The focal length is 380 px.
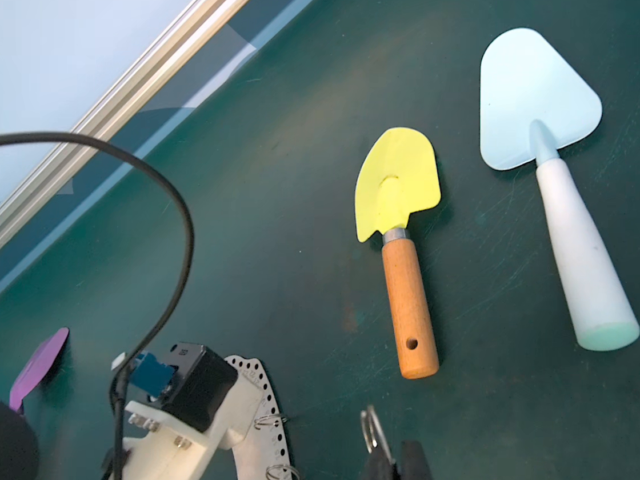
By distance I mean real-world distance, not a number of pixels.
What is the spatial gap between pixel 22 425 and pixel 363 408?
0.527 ft

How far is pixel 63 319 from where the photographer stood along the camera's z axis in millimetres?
584

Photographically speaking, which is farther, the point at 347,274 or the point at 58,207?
the point at 58,207

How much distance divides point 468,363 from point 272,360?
0.520 feet

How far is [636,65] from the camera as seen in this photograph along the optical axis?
199 millimetres

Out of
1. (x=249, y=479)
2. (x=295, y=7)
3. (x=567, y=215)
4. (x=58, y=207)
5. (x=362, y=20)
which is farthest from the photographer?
(x=58, y=207)

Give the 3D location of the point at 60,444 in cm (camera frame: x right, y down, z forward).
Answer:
(-26.6, 20.3, 46.5)

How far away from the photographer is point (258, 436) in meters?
0.288

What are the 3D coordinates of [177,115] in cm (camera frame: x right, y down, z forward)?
(-19.2, -16.4, 58.7)

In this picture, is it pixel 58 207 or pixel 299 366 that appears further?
pixel 58 207

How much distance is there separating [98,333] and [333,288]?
34.8 cm

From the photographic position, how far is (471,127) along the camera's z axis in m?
0.262

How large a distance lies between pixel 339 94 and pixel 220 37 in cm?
21.4

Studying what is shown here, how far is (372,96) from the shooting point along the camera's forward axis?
346 mm

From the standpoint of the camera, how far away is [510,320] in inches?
7.86

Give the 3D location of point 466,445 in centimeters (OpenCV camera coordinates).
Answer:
(7.9, 10.3, 19.4)

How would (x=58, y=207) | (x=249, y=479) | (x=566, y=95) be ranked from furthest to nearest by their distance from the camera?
(x=58, y=207), (x=249, y=479), (x=566, y=95)

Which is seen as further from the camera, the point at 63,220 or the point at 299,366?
the point at 63,220

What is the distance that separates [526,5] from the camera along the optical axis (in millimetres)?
268

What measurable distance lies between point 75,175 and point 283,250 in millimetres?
431

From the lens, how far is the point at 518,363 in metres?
0.190

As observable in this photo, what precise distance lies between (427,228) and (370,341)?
8.2cm

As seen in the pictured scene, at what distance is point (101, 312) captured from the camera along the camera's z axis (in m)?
0.523
